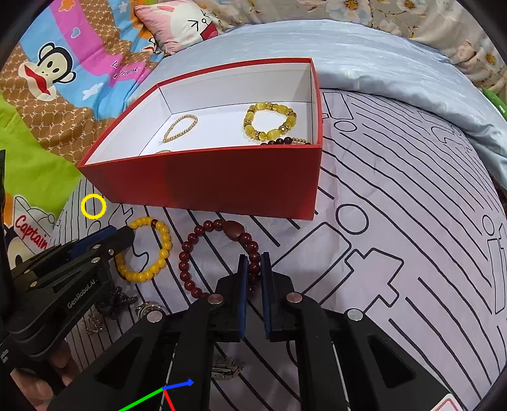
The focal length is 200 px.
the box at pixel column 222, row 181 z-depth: 116 millimetres
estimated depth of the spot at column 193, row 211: 160 millimetres
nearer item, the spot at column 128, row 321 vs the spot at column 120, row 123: the spot at column 128, row 321
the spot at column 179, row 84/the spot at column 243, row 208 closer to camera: the spot at column 243, row 208
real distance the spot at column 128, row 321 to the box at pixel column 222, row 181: 137 millimetres
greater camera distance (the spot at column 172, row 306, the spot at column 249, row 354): the spot at column 172, row 306
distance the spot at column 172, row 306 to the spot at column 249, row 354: 63 millimetres
